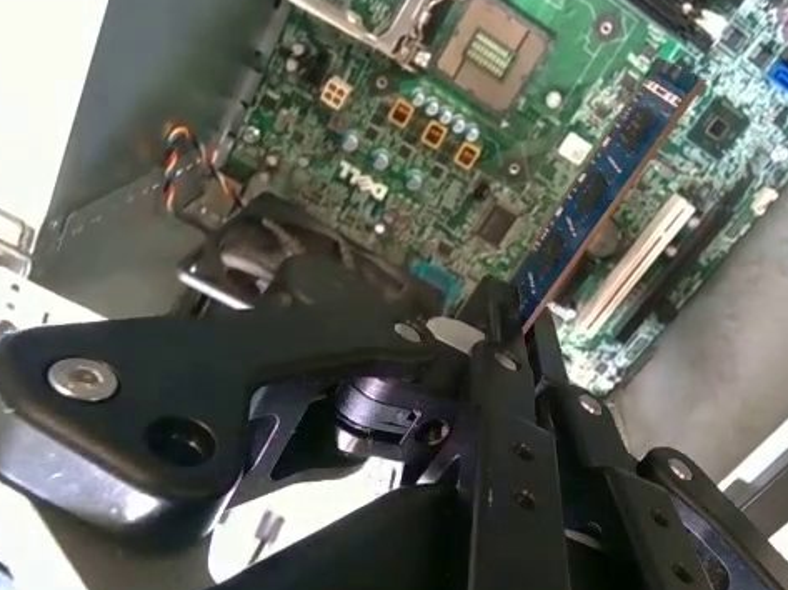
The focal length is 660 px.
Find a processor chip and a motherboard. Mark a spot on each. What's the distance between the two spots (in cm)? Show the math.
Processor chip: pixel (493, 50), depth ≈ 30.2 cm
Motherboard: pixel (450, 100), depth ≈ 31.4 cm
Difference across the image ≈ 2.8 cm
Depth difference = 31.4 - 30.2 = 1.2 cm
Straight-line distance = √(difference across the image² + depth difference²) = √(2.8² + 1.2²) = 3.0 cm
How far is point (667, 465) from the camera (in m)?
0.116
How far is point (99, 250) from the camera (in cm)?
23.5
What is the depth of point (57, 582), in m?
0.065
